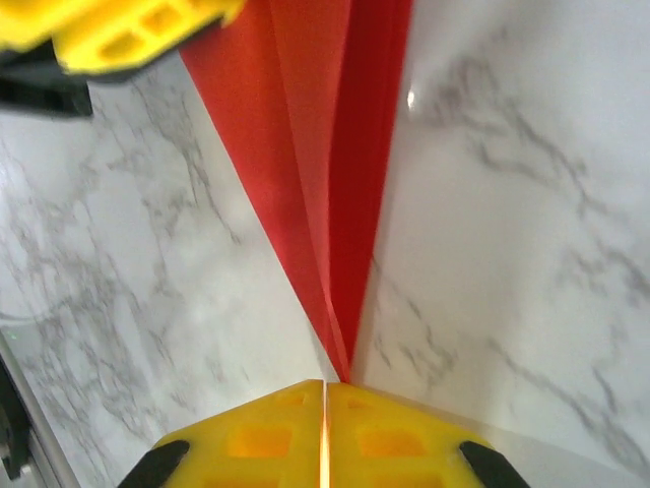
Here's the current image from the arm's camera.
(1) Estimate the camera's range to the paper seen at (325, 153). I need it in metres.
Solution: roughly 0.084 metres
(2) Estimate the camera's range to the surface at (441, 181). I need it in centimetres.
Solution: roughly 7.1 centimetres
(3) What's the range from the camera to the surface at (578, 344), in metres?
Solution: roughly 0.060 metres
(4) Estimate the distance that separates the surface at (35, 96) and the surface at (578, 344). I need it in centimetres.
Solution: roughly 13.0 centimetres
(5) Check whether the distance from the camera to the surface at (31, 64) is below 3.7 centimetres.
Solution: no
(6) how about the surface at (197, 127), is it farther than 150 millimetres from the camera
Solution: no
